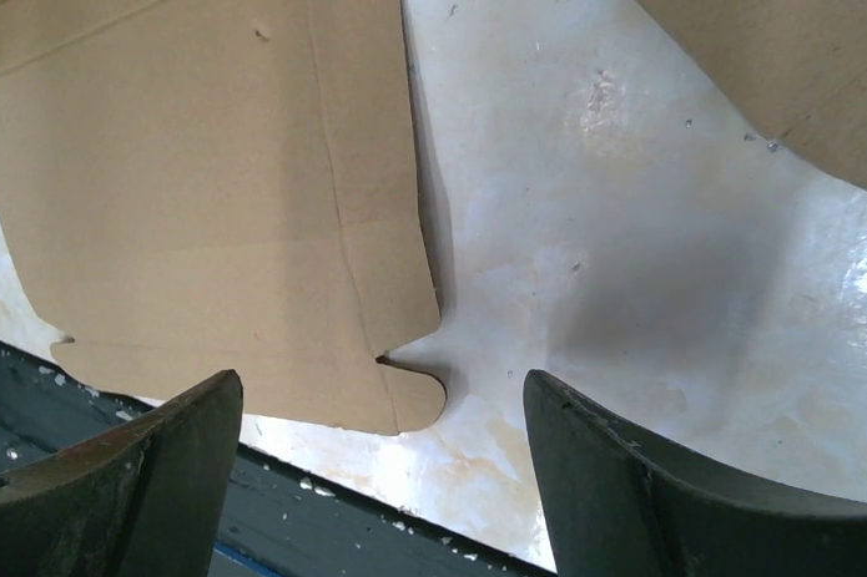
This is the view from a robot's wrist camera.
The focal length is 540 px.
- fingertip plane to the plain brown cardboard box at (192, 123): 9.9 cm
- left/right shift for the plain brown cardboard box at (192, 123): left 7.1 cm
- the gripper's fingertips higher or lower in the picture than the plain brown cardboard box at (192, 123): lower
